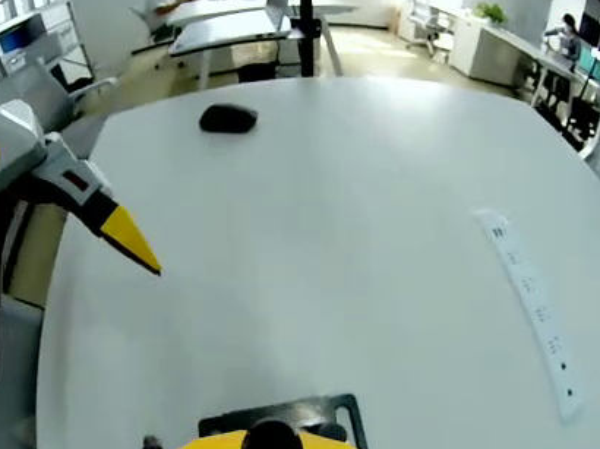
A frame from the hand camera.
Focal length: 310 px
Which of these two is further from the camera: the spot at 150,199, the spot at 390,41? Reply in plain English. The more distant is the spot at 390,41.
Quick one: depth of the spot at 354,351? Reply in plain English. Roughly 26.5 cm from the viewpoint.
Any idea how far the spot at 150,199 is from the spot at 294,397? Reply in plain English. roughly 31.2 cm
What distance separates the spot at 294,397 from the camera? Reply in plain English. Estimated at 23.6 cm.
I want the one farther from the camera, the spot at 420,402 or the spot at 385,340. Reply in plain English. The more distant is the spot at 385,340.
